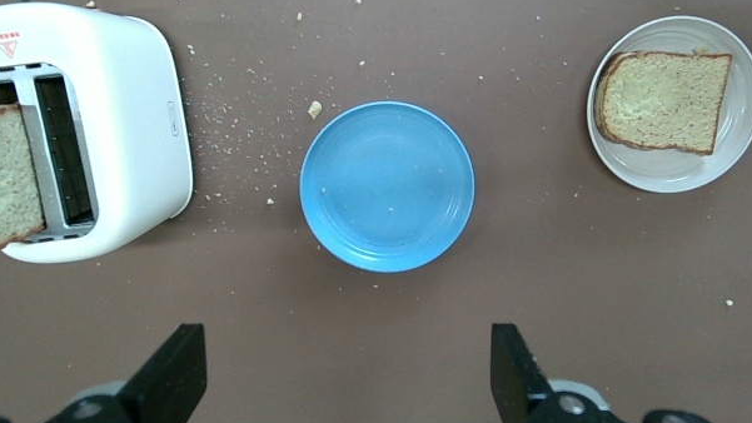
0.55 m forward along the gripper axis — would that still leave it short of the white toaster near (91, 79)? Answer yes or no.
No.
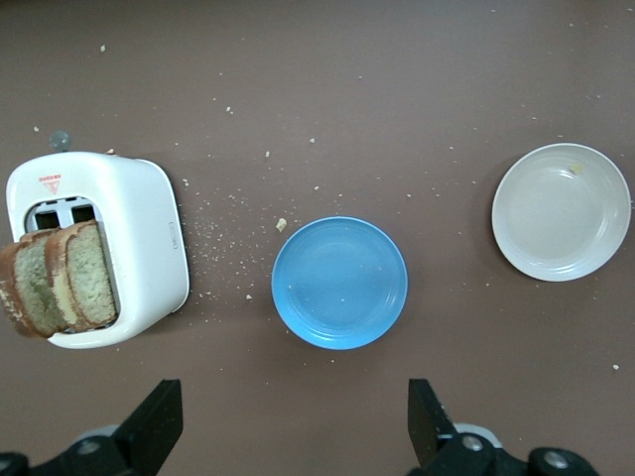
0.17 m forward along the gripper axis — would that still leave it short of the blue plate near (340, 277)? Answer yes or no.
Yes.
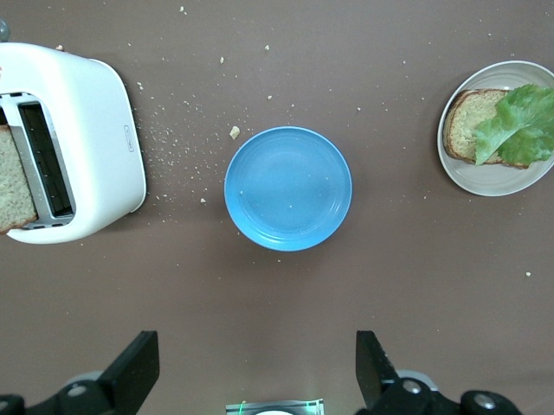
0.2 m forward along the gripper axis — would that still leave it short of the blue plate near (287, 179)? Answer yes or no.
Yes.
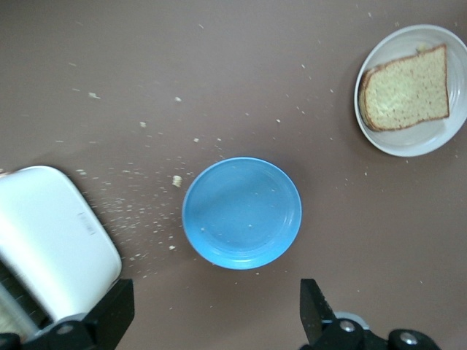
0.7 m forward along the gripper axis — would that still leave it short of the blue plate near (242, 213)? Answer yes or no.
No.
